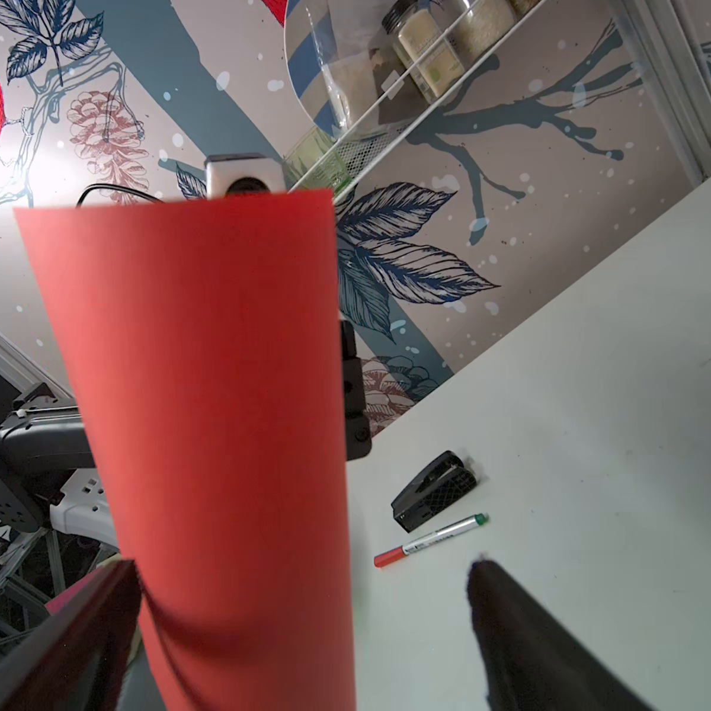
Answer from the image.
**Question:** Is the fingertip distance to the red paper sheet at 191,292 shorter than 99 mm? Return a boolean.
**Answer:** True

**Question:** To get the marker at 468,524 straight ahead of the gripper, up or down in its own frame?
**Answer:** Down

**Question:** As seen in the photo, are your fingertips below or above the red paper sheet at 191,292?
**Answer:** Below

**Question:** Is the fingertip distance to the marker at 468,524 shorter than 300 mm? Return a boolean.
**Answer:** False

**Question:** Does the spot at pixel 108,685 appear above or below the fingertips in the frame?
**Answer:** Below

